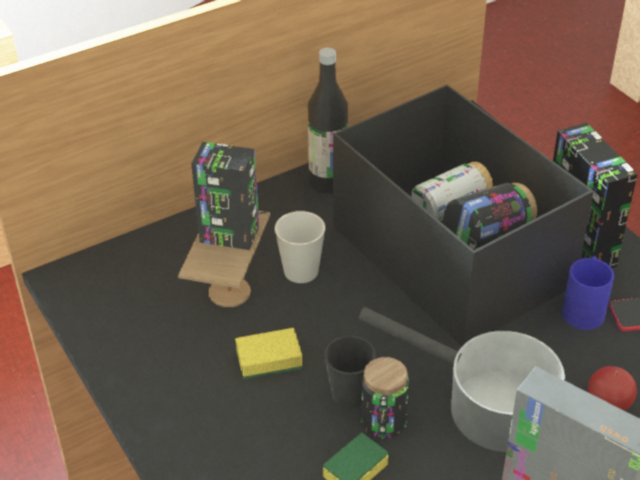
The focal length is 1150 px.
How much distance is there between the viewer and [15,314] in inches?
129.68

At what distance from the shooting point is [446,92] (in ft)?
7.012

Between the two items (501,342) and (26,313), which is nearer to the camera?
(501,342)

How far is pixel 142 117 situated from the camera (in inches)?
79.73

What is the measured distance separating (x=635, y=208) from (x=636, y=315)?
1704 mm

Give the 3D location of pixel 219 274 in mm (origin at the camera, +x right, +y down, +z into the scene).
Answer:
(-167, 57, 1903)

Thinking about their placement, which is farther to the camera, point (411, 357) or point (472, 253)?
point (411, 357)

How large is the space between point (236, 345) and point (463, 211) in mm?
439

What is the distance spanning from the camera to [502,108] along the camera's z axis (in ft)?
13.157

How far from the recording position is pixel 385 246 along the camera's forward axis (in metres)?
2.028

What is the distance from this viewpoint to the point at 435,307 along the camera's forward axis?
196.4 centimetres

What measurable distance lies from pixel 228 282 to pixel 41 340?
1.702 ft

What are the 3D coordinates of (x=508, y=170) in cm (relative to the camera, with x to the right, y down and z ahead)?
(34.0, -12.5, 207.1)

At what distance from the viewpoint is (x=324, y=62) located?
2.067m

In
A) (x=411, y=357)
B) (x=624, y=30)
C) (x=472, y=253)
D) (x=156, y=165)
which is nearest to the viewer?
(x=472, y=253)

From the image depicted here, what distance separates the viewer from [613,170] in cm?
194.4

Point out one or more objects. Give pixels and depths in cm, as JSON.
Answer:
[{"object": "jar", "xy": [384, 398], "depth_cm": 172.9}, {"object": "sponge", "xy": [356, 460], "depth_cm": 173.2}]

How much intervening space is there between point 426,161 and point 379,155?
13.4 centimetres
